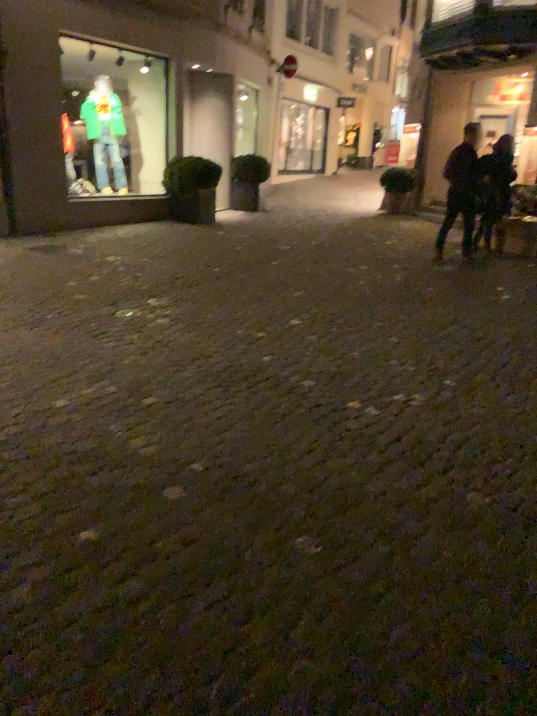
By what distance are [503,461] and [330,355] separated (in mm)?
1611

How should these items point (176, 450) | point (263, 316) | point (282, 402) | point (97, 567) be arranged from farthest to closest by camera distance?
point (263, 316) > point (282, 402) > point (176, 450) > point (97, 567)

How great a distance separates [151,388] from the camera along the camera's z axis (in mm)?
3398

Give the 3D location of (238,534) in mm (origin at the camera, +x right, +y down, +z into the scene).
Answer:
(-107, 663, 2137)

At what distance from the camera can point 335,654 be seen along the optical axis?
1638mm

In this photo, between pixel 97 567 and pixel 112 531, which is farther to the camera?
pixel 112 531

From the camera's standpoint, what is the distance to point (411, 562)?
2068 millimetres

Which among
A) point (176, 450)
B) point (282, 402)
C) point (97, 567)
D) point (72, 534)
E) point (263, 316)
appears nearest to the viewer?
point (97, 567)

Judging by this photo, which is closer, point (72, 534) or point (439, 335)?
point (72, 534)

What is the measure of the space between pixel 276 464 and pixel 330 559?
662mm

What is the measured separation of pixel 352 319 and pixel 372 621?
3.34 meters

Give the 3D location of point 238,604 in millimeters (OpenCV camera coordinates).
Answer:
(-91, 777, 1814)

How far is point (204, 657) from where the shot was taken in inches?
63.5

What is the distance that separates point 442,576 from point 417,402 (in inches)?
61.8

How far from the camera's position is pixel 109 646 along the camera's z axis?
1637 mm

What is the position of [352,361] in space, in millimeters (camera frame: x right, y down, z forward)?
(586, 74, 4094)

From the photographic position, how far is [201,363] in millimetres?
3820

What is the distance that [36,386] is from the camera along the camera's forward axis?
338 centimetres

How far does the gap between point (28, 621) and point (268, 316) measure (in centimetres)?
334

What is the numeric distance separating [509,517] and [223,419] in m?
1.42

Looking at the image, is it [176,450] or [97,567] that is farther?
[176,450]

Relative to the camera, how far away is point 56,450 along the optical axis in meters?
2.65

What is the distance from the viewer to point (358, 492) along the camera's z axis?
2471mm
